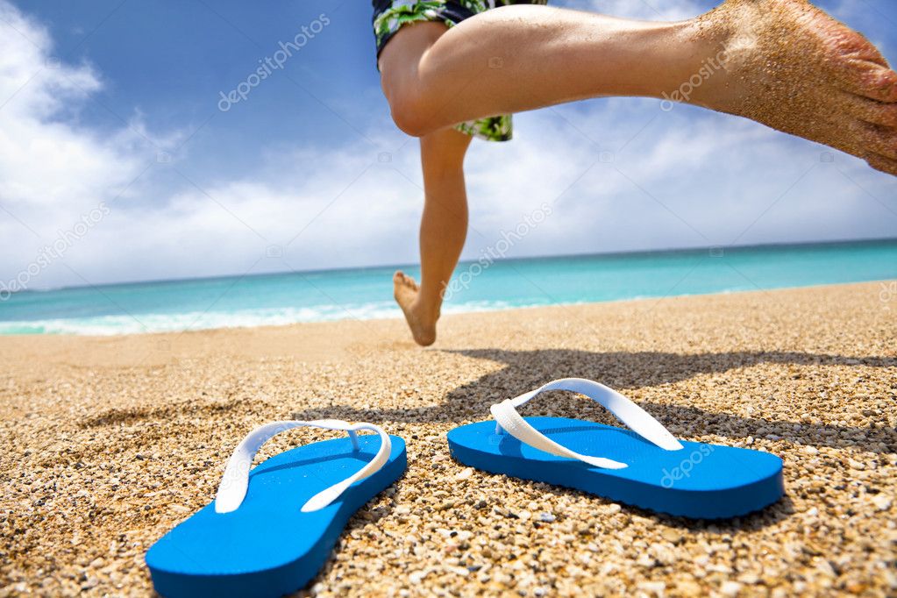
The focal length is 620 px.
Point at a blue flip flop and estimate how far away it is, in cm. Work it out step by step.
Position in the image: (621, 456)
Edge pixels: (449, 432), (782, 488)
Size in the image = sqrt((782 - 449)**2 + (488 - 432)**2) = 338 px
Physical size ~ 24.2 cm
Depth = focal length * physical size / size in the image = 620 * 24.2 / 338 = 44.4 cm
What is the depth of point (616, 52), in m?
0.499
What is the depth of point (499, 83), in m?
0.548
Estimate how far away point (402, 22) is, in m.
0.670
